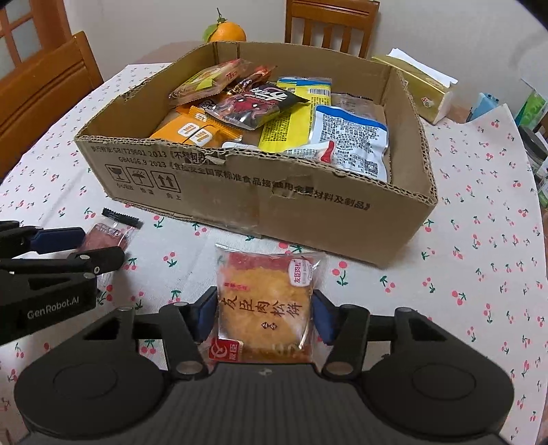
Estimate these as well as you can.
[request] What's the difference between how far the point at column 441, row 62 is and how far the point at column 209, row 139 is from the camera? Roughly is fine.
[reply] About 54 centimeters further away.
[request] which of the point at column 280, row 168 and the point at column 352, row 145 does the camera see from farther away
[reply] It's the point at column 352, row 145.
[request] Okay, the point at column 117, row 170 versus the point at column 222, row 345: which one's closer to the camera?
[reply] It looks like the point at column 222, row 345 is nearer.
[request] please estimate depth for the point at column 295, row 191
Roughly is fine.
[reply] 13 centimeters, roughly.
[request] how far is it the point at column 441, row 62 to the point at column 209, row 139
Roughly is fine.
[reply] Looks like 120 centimeters.
